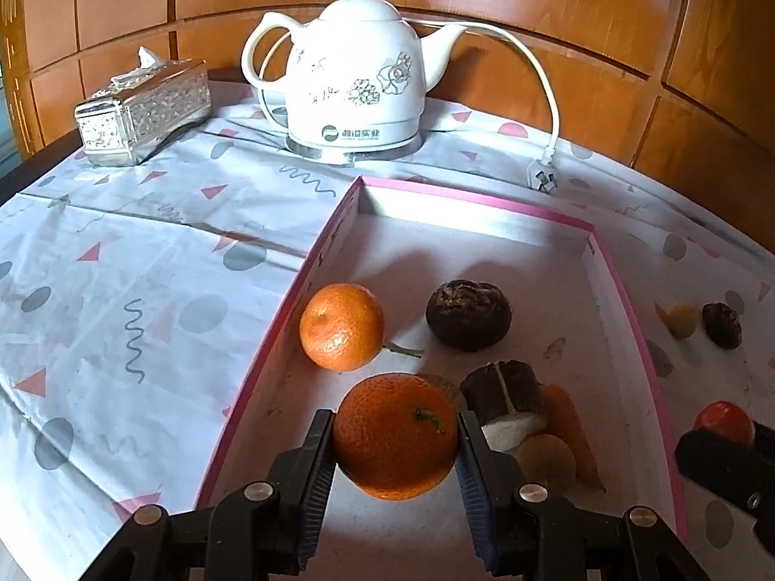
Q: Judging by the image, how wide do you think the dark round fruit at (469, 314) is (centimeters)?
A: 4.5 cm
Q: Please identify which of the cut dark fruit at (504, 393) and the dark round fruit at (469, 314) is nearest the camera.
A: the cut dark fruit
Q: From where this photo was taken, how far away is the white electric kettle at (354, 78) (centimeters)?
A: 29.2 cm
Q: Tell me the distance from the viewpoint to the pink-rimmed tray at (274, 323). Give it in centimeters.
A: 16.1 cm
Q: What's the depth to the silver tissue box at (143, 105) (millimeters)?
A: 317 mm
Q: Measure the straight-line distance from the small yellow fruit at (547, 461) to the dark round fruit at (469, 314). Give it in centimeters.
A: 8.1 cm
